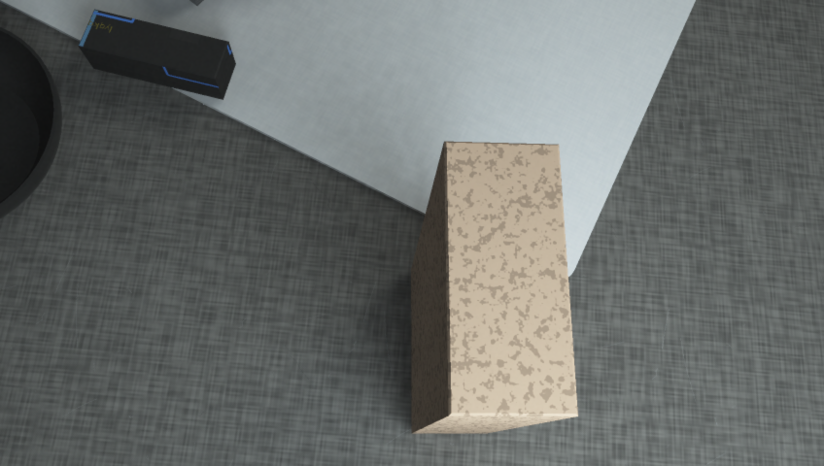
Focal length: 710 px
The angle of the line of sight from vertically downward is 18 degrees.
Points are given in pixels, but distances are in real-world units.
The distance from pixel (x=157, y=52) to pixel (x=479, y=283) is 0.27 meters.
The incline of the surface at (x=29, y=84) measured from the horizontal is 42 degrees.
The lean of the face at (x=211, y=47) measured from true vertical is 90 degrees.
